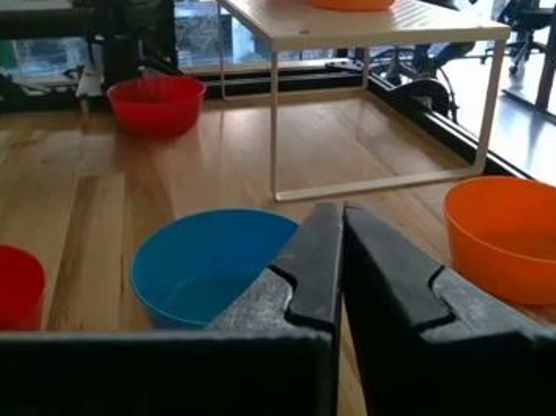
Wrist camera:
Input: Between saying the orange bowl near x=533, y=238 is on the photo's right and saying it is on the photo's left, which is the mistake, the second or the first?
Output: the second
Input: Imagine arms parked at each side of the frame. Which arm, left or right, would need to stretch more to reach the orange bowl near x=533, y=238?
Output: left
